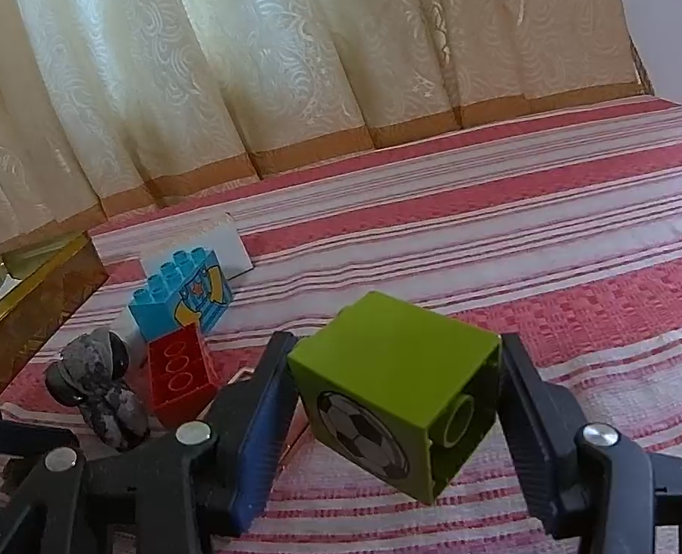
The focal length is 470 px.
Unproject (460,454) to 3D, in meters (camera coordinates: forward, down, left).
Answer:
(0.101, 0.042, -0.027)

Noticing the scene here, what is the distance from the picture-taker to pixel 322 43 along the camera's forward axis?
483 millimetres

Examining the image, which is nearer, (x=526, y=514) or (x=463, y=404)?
(x=463, y=404)

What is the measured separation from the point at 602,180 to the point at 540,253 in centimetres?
11.5

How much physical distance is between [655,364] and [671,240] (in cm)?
10.3

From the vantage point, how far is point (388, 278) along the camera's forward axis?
10.88 inches

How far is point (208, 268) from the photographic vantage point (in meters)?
0.29

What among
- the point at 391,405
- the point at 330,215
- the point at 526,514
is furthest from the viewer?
the point at 330,215

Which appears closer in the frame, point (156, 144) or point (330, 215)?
point (330, 215)

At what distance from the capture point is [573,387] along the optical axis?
0.16 m

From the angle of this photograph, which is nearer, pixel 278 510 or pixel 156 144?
pixel 278 510

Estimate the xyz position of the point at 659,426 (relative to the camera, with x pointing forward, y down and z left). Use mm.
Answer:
(129, 56, -108)

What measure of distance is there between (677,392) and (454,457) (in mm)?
103

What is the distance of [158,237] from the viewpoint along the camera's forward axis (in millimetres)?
493

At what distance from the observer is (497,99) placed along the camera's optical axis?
0.50 metres

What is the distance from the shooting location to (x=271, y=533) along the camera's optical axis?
0.15m

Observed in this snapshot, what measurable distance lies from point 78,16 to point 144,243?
345 millimetres

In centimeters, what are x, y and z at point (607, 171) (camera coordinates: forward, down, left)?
(31.7, -7.9, -20.8)

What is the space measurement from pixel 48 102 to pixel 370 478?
0.64 m

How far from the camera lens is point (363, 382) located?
0.10 metres

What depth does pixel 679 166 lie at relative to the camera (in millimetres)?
286

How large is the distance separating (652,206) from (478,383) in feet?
0.80

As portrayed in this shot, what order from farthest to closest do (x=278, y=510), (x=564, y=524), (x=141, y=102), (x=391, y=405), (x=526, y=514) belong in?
(x=141, y=102)
(x=278, y=510)
(x=526, y=514)
(x=391, y=405)
(x=564, y=524)
